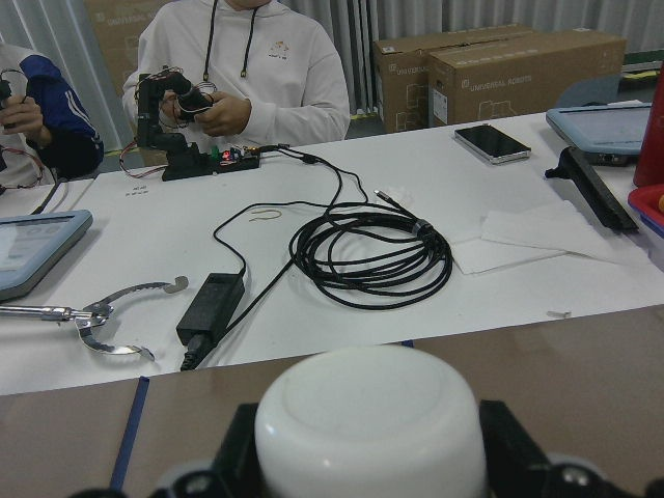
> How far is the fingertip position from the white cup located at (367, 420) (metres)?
0.050 metres
